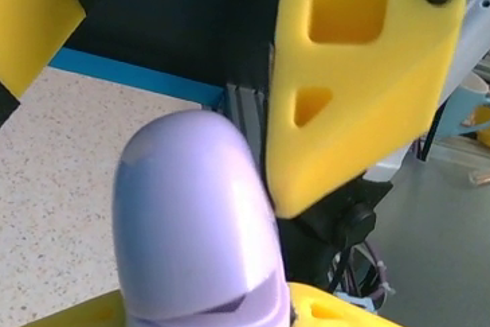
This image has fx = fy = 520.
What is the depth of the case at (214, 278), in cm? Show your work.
Actual size ≈ 1.9 cm
Opposite edges: (121, 288), (284, 271)
Size in pixels = √((284 − 121)² + (288 − 271)²) = 164 px
Distance from the camera = focal length × actual size ÷ size in pixels = 520 × 1.9 ÷ 164 = 6.0 cm
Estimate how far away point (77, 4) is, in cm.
13.8
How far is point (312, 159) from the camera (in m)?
0.075
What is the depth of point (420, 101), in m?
0.082
